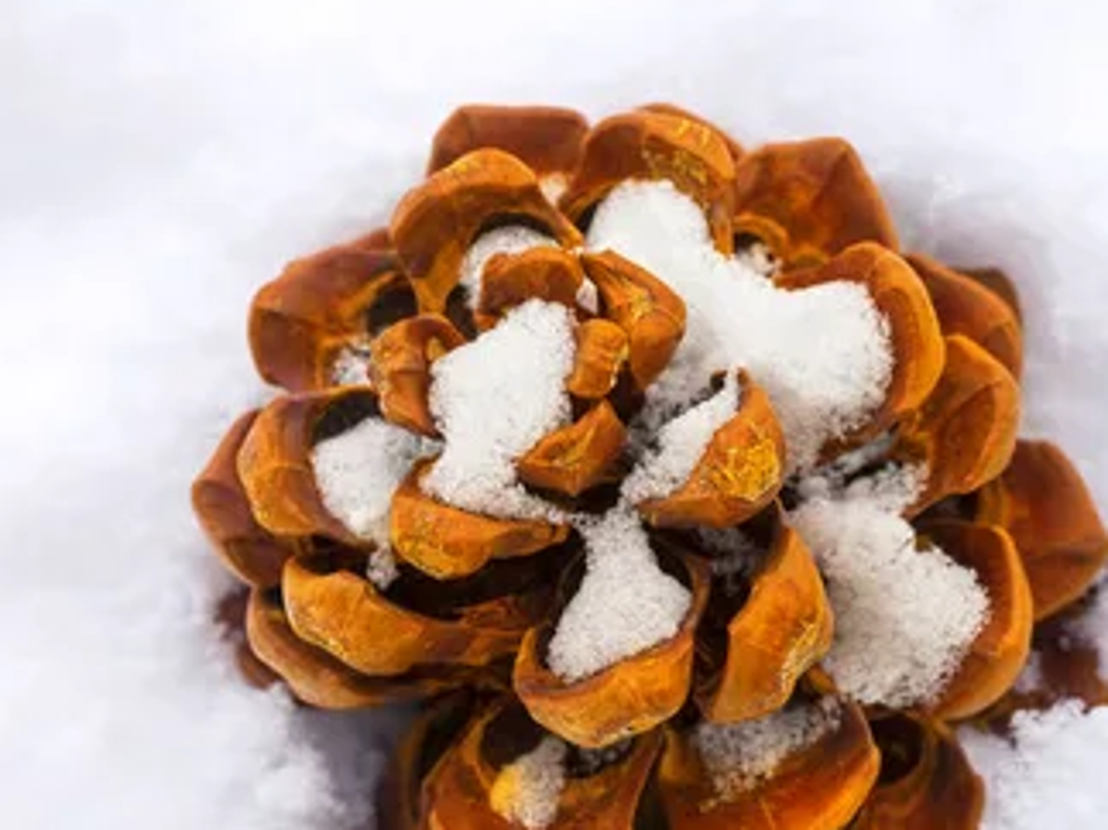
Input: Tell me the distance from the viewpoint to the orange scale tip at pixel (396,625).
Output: 0.184 m.
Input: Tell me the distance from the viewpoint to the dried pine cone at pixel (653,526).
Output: 0.186 m.
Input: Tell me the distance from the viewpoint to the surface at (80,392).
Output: 0.214 m.
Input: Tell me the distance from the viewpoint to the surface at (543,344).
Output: 0.184 m.
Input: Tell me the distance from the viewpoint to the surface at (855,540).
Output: 0.191 m.
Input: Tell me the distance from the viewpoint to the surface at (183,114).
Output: 0.223 m.
